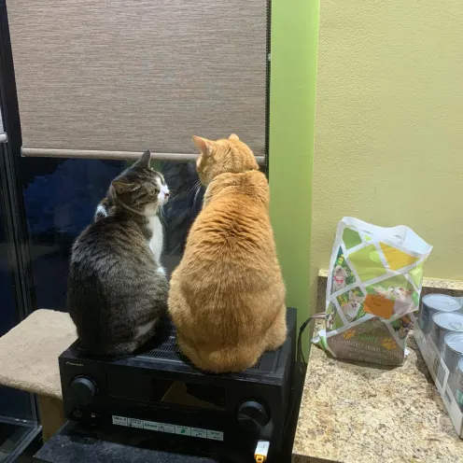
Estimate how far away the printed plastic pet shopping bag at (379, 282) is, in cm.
98.1
